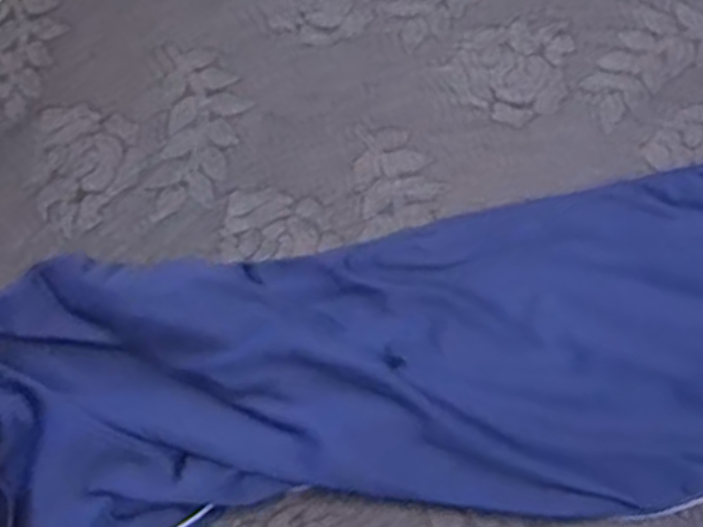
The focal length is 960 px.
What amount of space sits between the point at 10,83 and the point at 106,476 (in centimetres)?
33.5

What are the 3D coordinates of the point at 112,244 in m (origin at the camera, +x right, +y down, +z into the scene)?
(-0.179, -0.014, 0.719)

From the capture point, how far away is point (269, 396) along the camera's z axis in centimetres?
64.7

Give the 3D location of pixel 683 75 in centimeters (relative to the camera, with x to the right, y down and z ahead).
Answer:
(25.9, -14.7, 74.5)

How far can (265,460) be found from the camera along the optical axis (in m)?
0.627

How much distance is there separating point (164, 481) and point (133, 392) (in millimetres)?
67

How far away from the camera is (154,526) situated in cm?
62.4

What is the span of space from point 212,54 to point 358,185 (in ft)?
0.540

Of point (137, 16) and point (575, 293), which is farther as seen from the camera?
point (137, 16)

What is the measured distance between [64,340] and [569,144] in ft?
1.326

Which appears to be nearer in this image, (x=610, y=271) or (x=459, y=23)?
(x=610, y=271)

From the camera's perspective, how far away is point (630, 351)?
2.183 ft

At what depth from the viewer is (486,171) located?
0.728 metres

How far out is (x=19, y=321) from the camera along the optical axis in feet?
2.239

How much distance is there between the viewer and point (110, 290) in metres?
0.655

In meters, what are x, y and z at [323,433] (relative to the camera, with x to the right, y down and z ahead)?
(-0.019, 0.112, 0.637)

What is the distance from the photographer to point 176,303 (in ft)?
2.170

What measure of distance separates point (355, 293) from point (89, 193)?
0.727 ft

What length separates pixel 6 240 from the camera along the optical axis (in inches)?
28.36

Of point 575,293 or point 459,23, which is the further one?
point 459,23

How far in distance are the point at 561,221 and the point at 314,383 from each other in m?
0.217
